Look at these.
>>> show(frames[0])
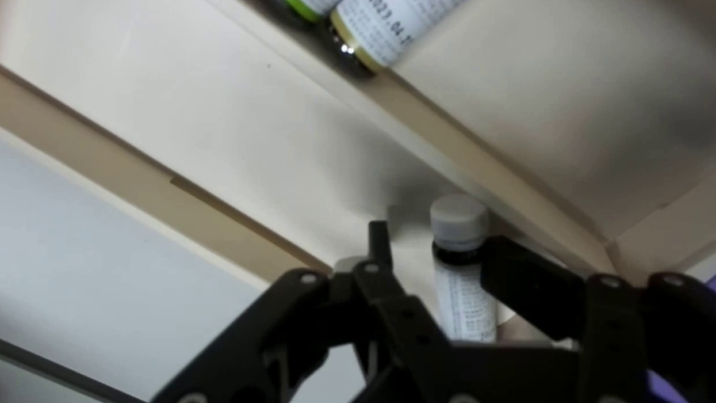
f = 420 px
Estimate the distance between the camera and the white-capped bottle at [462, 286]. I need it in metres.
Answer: 0.157 m
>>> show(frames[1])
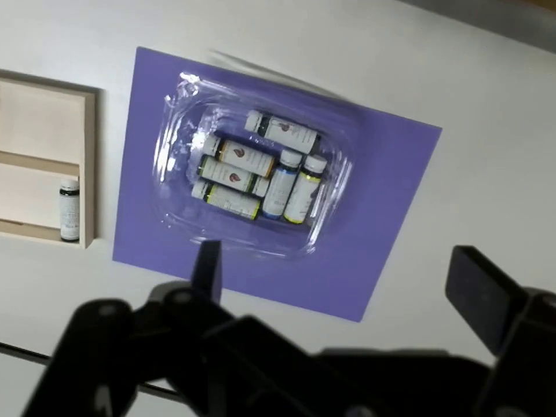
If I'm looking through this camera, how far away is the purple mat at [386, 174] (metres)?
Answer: 0.484 m
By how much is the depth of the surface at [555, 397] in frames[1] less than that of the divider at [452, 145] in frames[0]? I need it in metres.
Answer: 0.076 m
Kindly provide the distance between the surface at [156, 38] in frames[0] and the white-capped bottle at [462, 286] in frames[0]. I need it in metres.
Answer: 0.144 m
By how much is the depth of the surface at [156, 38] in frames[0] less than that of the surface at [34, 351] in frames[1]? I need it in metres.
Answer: 0.443 m
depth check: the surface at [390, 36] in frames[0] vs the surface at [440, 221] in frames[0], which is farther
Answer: the surface at [440, 221] in frames[0]
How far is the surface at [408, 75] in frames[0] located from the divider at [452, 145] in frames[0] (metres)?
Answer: 0.029 m
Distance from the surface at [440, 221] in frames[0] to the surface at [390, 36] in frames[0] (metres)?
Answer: 0.065 m
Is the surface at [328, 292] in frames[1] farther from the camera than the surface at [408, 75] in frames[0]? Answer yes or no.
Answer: yes
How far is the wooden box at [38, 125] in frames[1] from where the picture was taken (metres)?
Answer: 0.465 m
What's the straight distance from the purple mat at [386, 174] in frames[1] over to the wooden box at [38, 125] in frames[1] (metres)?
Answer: 0.394 m
